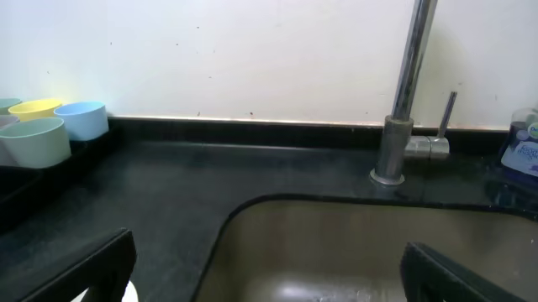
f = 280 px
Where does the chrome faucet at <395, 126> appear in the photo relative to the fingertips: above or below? above
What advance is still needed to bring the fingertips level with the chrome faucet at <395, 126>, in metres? 0.271
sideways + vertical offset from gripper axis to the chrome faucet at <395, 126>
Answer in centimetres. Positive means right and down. (16.4, 6.4)
